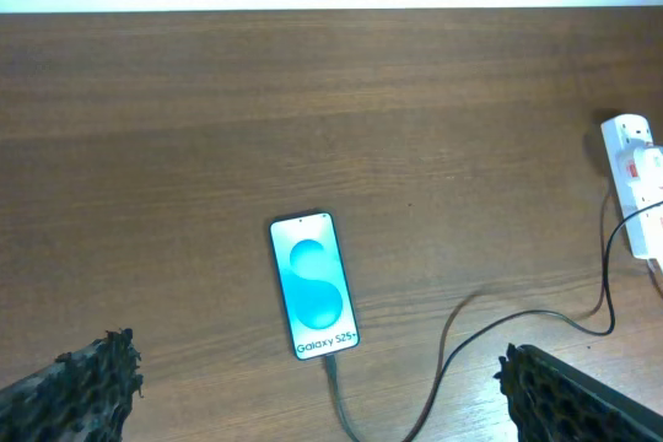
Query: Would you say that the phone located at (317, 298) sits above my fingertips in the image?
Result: yes
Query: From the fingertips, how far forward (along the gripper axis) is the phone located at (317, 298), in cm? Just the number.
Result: 29.8
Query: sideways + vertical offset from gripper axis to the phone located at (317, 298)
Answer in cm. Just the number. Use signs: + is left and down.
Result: [1.1, 20.6]
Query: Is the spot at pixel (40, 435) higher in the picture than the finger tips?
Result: no
